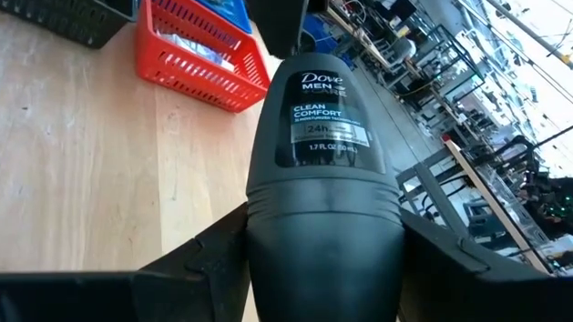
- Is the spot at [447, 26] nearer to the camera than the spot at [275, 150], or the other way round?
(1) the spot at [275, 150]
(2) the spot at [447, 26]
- (1) the spot at [275, 150]
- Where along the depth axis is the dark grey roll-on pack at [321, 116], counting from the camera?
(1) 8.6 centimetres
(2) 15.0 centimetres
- (1) 8.6 centimetres
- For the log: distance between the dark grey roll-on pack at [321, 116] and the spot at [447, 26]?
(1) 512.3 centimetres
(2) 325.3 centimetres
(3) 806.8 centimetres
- (1) 512.3 centimetres
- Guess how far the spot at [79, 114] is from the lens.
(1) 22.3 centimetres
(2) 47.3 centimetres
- (1) 22.3 centimetres
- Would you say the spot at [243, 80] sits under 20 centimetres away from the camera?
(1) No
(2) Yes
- (1) No
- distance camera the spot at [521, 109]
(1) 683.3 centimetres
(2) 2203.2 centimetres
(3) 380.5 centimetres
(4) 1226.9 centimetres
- (3) 380.5 centimetres
